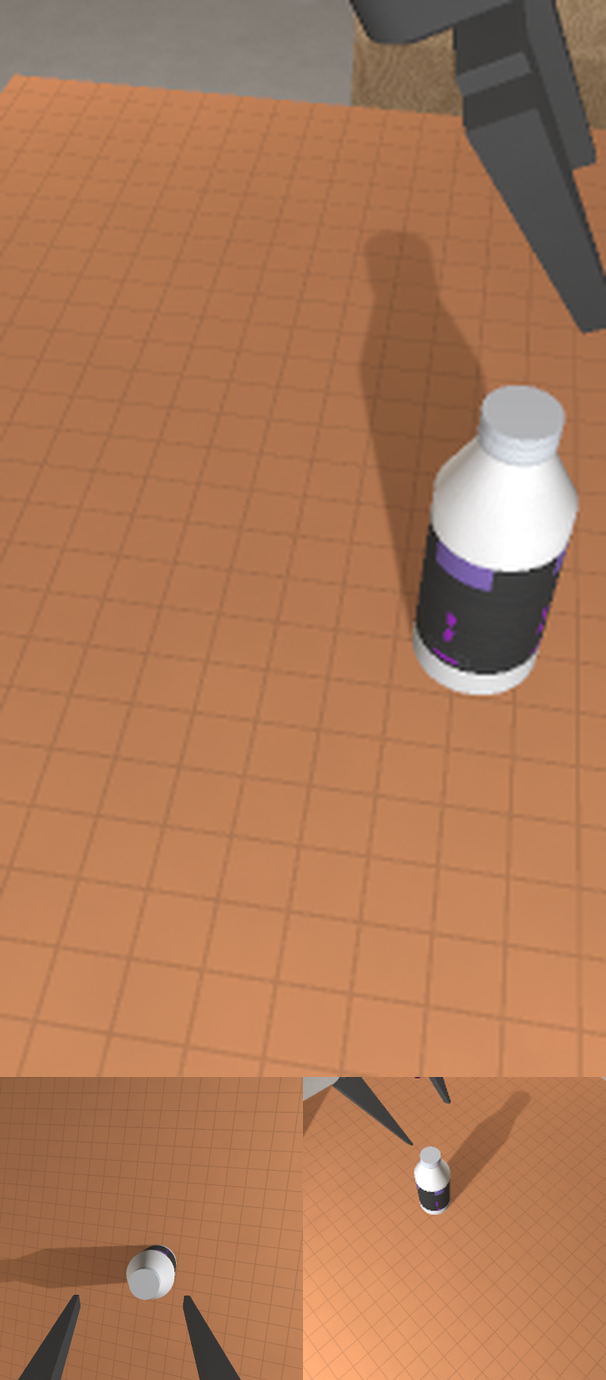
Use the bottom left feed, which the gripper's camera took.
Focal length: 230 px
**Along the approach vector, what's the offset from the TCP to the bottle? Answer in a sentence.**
The bottle is 0.065 m ahead.

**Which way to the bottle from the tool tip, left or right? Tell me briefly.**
The bottle? right.

